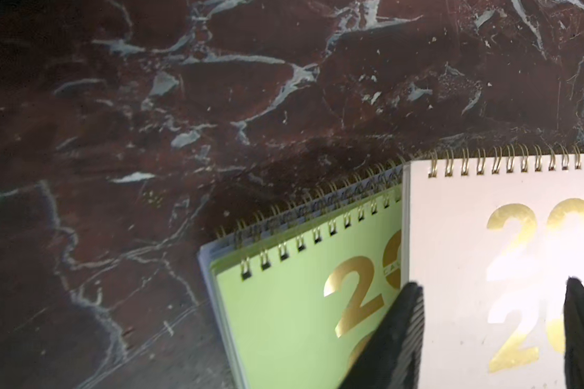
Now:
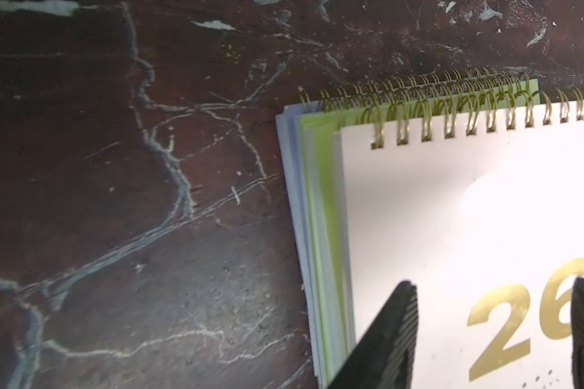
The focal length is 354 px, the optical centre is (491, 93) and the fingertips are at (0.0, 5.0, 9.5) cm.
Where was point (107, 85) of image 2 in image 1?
[31, 259]
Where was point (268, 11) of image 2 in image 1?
[186, 151]
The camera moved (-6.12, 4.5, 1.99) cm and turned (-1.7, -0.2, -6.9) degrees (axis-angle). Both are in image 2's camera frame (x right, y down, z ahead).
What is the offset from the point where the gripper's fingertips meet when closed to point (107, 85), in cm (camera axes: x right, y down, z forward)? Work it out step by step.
In image 1: (31, 259)
Lens distortion: small, but non-square pixels can throw off triangulation
Depth by eye ≈ 14.9 cm
Right of the camera = (x − centre x) × depth / focal length = (107 − 491) × 14.9 / 354 = -16.2 cm
Down from the camera = (y − centre y) × depth / focal length = (85 − 93) × 14.9 / 354 = -0.3 cm
From the fingertips = (right, down, depth) − fingertips = (-16.2, -0.3, 14.9) − (0.0, 5.0, 9.5) = (-16.2, -5.3, 5.4) cm
Between the fingers? no
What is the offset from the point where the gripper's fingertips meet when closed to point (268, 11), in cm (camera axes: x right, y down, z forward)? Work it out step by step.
In image 1: (186, 151)
Lens distortion: small, but non-square pixels can throw off triangulation
Depth by eye ≈ 18.8 cm
Right of the camera ≈ -11.9 cm
Down from the camera ≈ -4.1 cm
From the fingertips = (right, down, depth) − fingertips = (-11.9, -4.1, 18.8) − (0.0, 5.0, 9.5) = (-11.9, -9.1, 9.3) cm
Between the fingers? no
